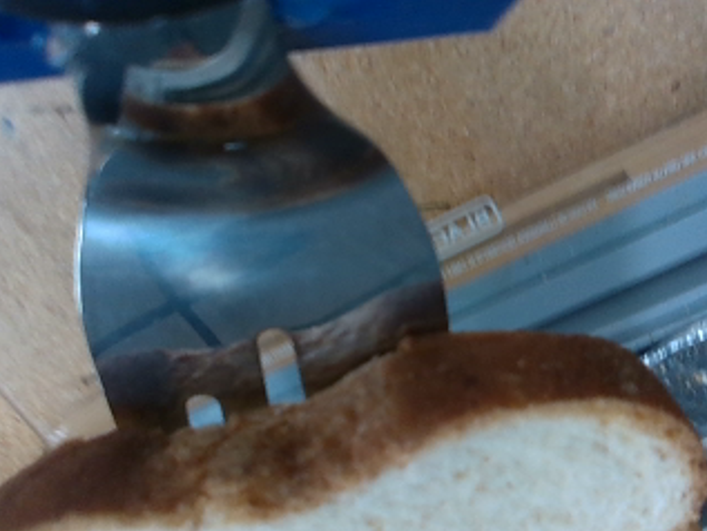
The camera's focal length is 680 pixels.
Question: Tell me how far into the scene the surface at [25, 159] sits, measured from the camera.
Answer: 25.2 cm.

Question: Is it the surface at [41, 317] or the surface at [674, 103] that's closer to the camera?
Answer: The surface at [674, 103].

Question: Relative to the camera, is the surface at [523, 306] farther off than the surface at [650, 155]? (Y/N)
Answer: N.

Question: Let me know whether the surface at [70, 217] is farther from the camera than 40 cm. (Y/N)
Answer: N.

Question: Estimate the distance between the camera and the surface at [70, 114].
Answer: 24.4 cm.

